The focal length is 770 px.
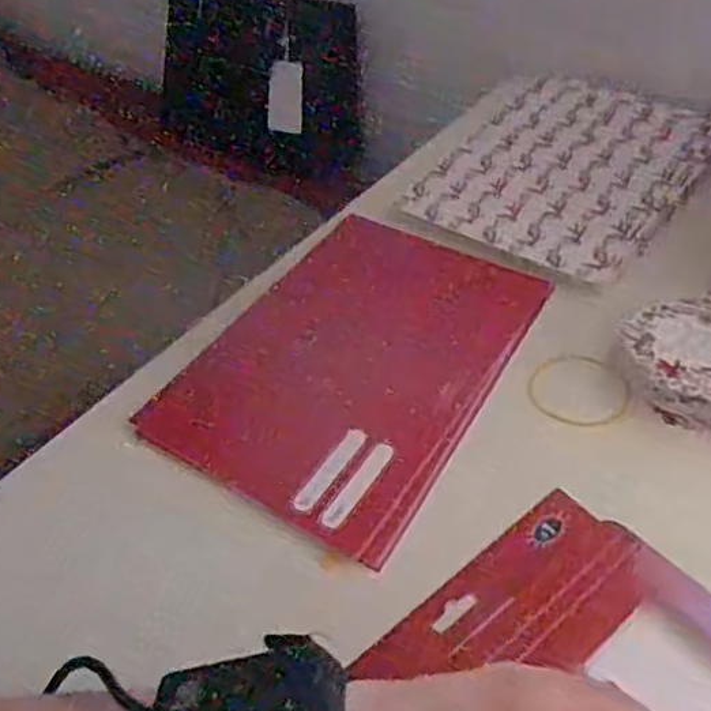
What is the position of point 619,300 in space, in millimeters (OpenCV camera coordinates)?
(183, -40, 551)

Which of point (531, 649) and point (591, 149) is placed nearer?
point (531, 649)

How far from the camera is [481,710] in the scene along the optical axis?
32.1 centimetres

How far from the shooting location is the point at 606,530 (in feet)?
1.42

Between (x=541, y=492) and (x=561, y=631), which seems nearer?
(x=561, y=631)

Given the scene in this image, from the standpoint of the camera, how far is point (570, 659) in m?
0.39

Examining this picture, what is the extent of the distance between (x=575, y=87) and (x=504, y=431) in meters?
0.43

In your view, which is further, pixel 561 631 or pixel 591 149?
pixel 591 149

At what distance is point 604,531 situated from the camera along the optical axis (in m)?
0.43

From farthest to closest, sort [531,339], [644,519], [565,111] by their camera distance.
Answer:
[565,111], [531,339], [644,519]

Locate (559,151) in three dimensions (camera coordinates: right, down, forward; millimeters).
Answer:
(175, -176, 667)

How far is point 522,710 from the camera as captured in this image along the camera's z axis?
12.57 inches

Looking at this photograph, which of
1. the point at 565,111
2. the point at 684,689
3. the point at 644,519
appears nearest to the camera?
the point at 684,689

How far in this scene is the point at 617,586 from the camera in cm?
41.1

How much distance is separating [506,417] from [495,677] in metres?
0.19

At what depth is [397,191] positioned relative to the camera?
64.8 cm

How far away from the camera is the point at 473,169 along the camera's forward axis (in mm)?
653

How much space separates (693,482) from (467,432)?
4.95 inches

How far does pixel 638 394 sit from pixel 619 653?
0.545 ft

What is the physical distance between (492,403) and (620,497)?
9.1 centimetres

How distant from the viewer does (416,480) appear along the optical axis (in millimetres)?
459

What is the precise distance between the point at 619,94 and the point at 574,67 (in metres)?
0.08

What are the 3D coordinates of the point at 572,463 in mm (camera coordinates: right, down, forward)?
(126, 62, 467)
